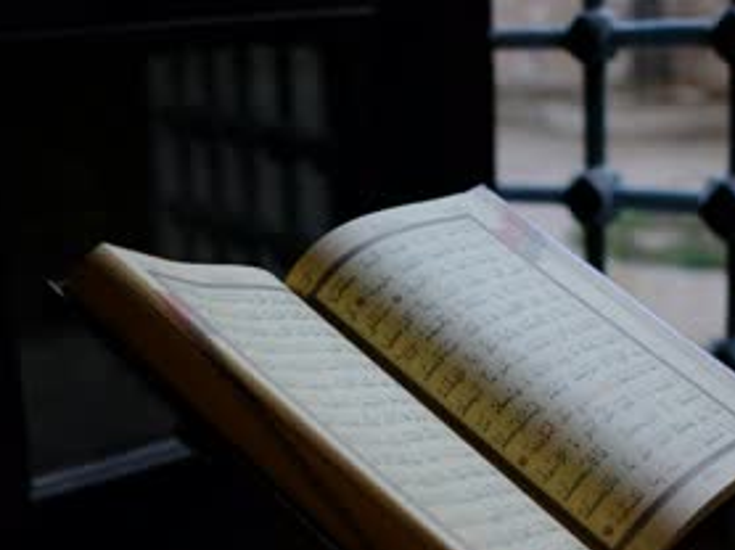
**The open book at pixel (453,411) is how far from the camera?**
Approximately 0.939 metres

